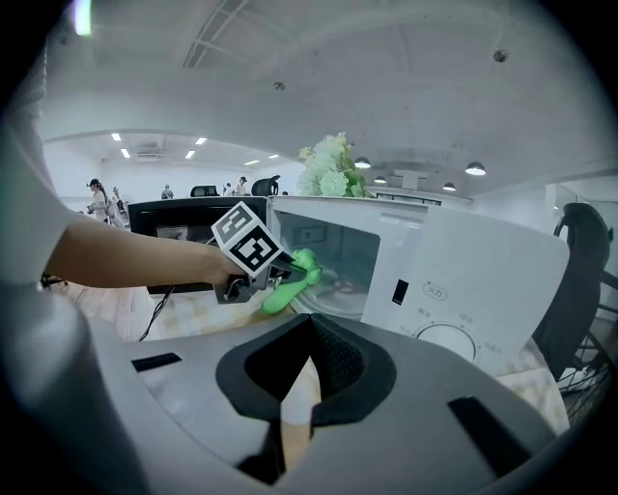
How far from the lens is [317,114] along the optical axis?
297.8 cm

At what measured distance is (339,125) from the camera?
329.6cm

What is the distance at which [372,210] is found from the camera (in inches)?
5.05

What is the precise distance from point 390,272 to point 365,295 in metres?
0.243

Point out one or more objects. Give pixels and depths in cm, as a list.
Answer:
- cloth [280, 297]: 27.3 cm

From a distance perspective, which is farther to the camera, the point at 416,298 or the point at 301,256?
the point at 301,256

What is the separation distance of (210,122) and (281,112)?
1.529 m

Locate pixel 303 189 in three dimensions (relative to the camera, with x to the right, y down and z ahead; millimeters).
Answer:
(-14, -102, 277)

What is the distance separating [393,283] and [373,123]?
447.8 centimetres

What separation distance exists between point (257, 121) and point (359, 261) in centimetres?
355.6

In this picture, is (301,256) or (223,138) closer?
(301,256)

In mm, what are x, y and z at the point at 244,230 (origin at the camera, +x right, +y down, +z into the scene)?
(-85, -15, 179)

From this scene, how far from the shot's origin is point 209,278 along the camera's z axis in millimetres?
194

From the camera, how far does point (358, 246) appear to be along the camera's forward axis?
0.467m

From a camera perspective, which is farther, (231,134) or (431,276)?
(231,134)

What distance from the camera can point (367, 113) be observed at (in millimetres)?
2678

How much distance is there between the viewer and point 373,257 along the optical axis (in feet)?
1.395

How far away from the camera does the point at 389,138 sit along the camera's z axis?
11.201 feet
